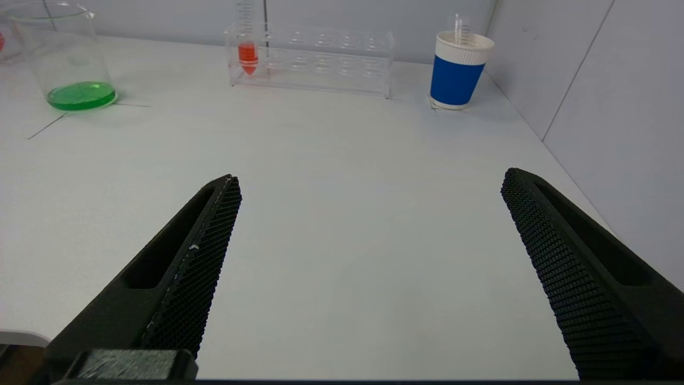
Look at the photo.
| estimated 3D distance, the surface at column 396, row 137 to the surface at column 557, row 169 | 0.192 m |
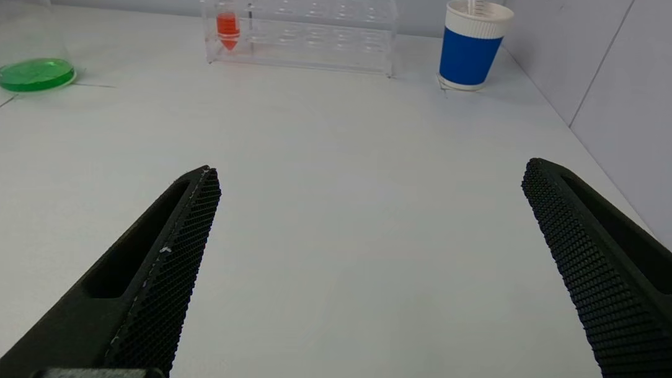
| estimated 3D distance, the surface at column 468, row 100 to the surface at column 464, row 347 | 0.332 m |
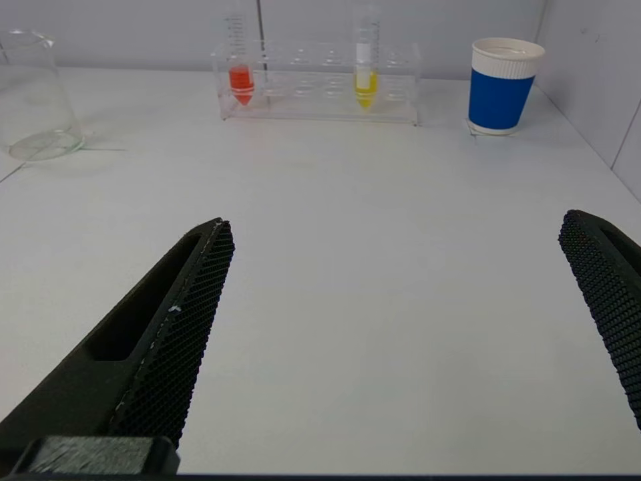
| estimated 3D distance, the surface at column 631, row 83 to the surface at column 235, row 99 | 0.428 m |
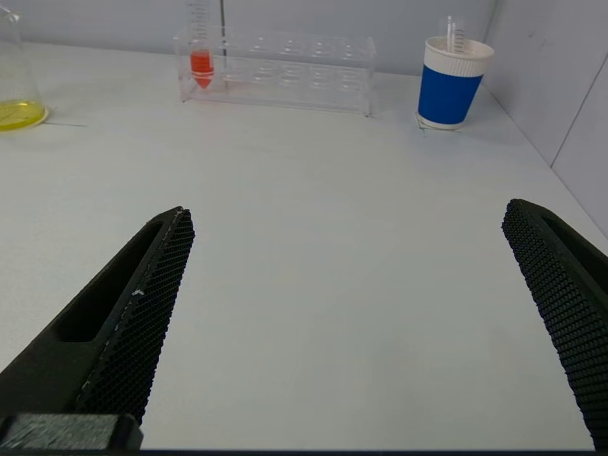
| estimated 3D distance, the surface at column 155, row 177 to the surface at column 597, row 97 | 0.418 m |
